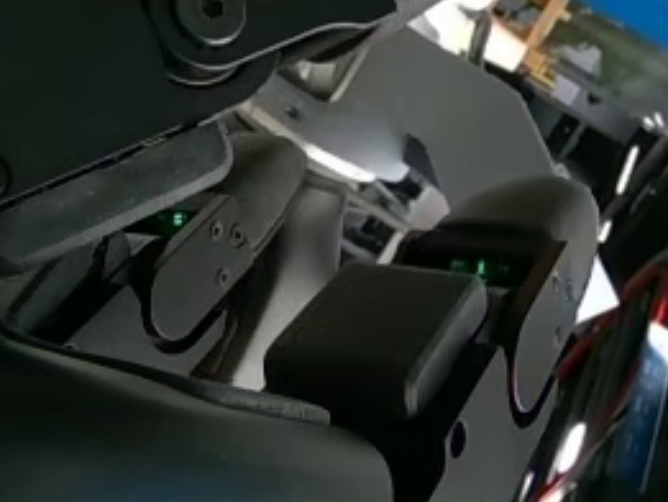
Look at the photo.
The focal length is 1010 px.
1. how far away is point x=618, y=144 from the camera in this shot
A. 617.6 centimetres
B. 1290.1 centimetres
A. 617.6 centimetres
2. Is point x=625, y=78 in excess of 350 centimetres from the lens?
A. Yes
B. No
B. No
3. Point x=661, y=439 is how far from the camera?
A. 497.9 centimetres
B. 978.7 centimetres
A. 497.9 centimetres
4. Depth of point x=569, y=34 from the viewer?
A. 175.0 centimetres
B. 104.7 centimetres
A. 175.0 centimetres
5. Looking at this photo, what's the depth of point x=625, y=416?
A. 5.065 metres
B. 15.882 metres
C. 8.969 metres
A. 5.065 metres
